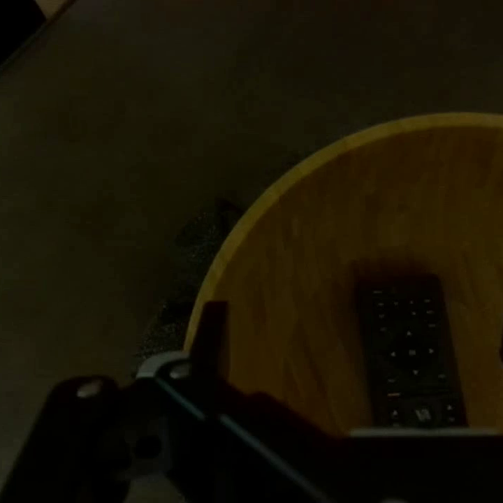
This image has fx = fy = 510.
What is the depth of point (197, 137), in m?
0.456
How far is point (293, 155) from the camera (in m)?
0.455
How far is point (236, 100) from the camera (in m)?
0.463
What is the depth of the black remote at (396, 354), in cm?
32.3
